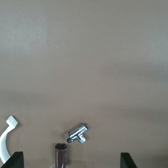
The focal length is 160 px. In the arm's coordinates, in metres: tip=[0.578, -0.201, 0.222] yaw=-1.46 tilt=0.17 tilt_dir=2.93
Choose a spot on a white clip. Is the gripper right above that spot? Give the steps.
White clip: pixel (5, 153)
Going straight down, the gripper lands at: (82, 102)
Error right in the picture ≈ -0.204 m
Error up in the picture ≈ -0.137 m
Picture right, in the arm's axes = (cos(yaw), sin(yaw)) = (cos(-1.46), sin(-1.46)) = (0.111, -0.994)
Picture up, in the arm's axes = (-sin(yaw), cos(yaw)) = (0.994, 0.111)
Move = error right × picture right + error up × picture up = -0.204 × (0.111, -0.994) + (-0.137) × (0.994, 0.111) = (-0.159, 0.188) m
Goal = tip + move = (0.578, -0.201) + (-0.159, 0.188) = (0.419, -0.013) m
Length of the move = √((-0.159)² + 0.188²) = 0.246 m
Lined up (within 0.02 m)? 0.246 ≥ 0.02, so no
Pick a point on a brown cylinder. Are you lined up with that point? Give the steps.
Brown cylinder: pixel (60, 156)
Going straight down, the gripper lands at: (82, 102)
Error right in the picture ≈ -0.055 m
Error up in the picture ≈ -0.133 m
Picture right, in the arm's axes = (cos(yaw), sin(yaw)) = (cos(-1.46), sin(-1.46)) = (0.111, -0.994)
Picture up, in the arm's axes = (-sin(yaw), cos(yaw)) = (0.994, 0.111)
Move = error right × picture right + error up × picture up = -0.055 × (0.111, -0.994) + (-0.133) × (0.994, 0.111) = (-0.138, 0.040) m
Goal = tip + move = (0.578, -0.201) + (-0.138, 0.040) = (0.440, -0.161) m
Length of the move = √((-0.138)² + 0.040²) = 0.144 m
Lined up (within 0.02 m)? 0.144 ≥ 0.02, so no
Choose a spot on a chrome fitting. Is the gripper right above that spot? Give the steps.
Chrome fitting: pixel (77, 134)
Going straight down, the gripper lands at: (82, 102)
Error right in the picture ≈ -0.013 m
Error up in the picture ≈ -0.075 m
Picture right, in the arm's axes = (cos(yaw), sin(yaw)) = (cos(-1.46), sin(-1.46)) = (0.111, -0.994)
Picture up, in the arm's axes = (-sin(yaw), cos(yaw)) = (0.994, 0.111)
Move = error right × picture right + error up × picture up = -0.013 × (0.111, -0.994) + (-0.075) × (0.994, 0.111) = (-0.076, 0.005) m
Goal = tip + move = (0.578, -0.201) + (-0.076, 0.005) = (0.502, -0.196) m
Length of the move = √((-0.076)² + 0.005²) = 0.076 m
Lined up (within 0.02 m)? 0.076 ≥ 0.02, so no
